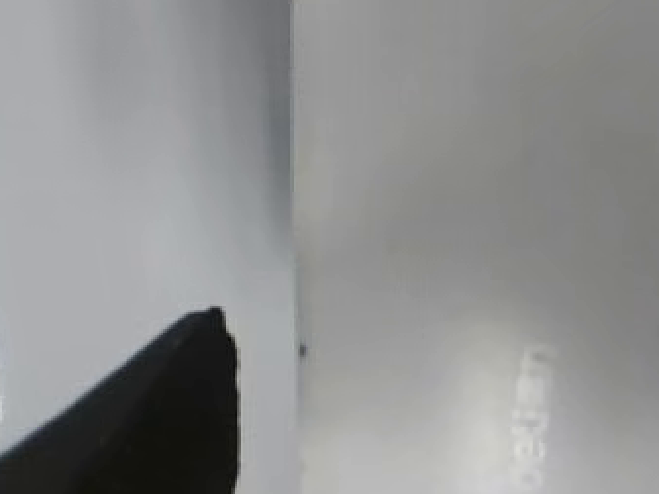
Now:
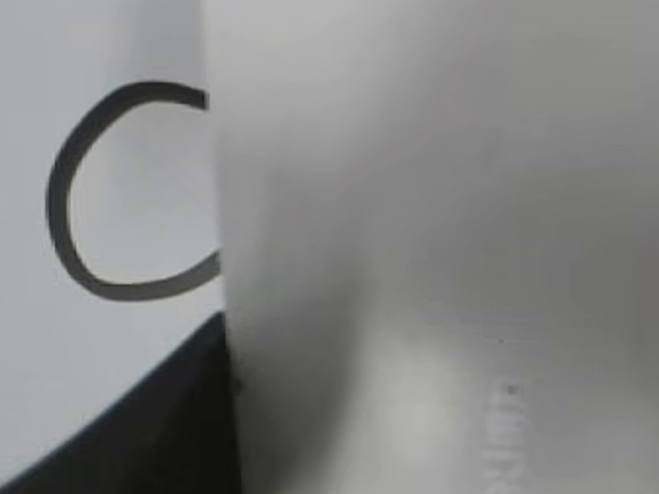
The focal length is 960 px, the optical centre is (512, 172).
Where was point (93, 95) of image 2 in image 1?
out of view
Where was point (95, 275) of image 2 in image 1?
out of view
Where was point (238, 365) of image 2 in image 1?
on the gripper
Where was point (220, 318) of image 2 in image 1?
on the gripper
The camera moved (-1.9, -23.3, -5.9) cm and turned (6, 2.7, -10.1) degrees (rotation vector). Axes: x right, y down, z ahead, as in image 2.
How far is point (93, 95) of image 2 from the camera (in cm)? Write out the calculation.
In image 1: out of view, so can't triangulate
Depth by eye ≈ 14.6 cm
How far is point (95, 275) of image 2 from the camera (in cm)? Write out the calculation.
In image 1: out of view, so can't triangulate
Depth by eye ≈ 15.4 cm
